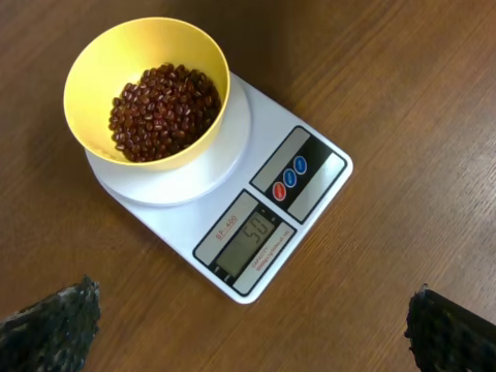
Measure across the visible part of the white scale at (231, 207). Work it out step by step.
Physical size ~ 15.1 cm
Edges: (161, 238), (272, 100)
Size in pixels = sqrt((272 - 161)**2 + (238 - 100)**2) = 177 px
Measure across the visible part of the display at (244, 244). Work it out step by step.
Physical size ~ 5.2 cm
Edges: (224, 270), (265, 218)
Size in pixels = sqrt((265 - 224)**2 + (270 - 218)**2) = 66 px
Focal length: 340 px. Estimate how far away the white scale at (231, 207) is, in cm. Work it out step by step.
Depth = focal length * physical size / size in pixels = 340 * 15.1 / 177 = 29.0 cm
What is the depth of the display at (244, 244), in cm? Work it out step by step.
Depth = focal length * physical size / size in pixels = 340 * 5.2 / 66 = 26.8 cm
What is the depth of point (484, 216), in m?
0.285
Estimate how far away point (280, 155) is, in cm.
28.5
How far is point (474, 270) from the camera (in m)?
0.274
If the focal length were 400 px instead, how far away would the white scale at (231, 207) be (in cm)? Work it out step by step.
Depth = focal length * physical size / size in pixels = 400 * 15.1 / 177 = 34.1 cm
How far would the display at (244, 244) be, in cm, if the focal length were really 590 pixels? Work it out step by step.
Depth = focal length * physical size / size in pixels = 590 * 5.2 / 66 = 46.5 cm
